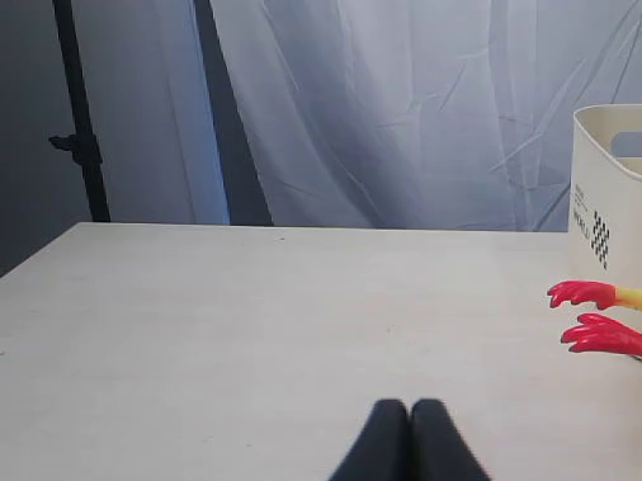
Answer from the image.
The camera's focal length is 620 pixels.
Is the red feet at pixel 598,319 located on the left relative to the gripper in this image? -> no
Would moving the gripper 11 cm in its pointing direction leave it still before the red feet at pixel 598,319? -> yes
